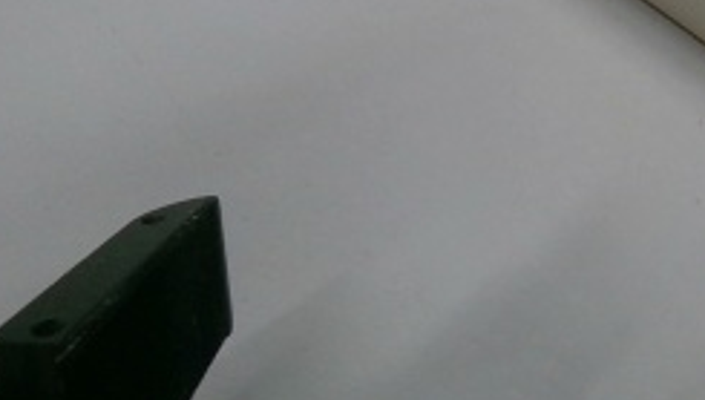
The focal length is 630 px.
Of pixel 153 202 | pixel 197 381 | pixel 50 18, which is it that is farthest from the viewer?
pixel 50 18

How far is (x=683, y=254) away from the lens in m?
0.130

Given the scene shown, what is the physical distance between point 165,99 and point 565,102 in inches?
3.85

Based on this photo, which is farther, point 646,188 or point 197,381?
point 646,188

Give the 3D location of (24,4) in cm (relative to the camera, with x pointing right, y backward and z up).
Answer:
(-8.4, -17.2, 5.1)

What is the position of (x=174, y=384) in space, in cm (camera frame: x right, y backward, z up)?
(-2.2, -8.2, -2.3)

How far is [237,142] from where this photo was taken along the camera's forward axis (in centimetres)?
14.7

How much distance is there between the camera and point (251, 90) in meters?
0.156

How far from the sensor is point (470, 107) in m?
0.152

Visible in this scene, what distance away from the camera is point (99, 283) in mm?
71

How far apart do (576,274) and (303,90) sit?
3.08 inches

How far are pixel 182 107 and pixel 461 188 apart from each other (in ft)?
0.225

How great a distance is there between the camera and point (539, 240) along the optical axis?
13.2 cm

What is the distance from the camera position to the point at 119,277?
7.1cm

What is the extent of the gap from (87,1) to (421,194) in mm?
104

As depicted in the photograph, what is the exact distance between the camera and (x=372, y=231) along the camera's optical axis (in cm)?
13.4

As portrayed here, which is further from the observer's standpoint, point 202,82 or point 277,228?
point 202,82

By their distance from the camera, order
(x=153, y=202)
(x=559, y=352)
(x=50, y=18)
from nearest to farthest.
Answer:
(x=559, y=352) → (x=153, y=202) → (x=50, y=18)

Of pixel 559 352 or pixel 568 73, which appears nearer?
pixel 559 352

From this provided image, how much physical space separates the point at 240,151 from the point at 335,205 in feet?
0.086

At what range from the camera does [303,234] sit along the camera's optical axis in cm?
13.5

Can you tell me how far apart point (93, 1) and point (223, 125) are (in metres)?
0.056

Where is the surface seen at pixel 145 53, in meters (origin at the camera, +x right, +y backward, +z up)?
(-0.051, -0.163, 0.037)
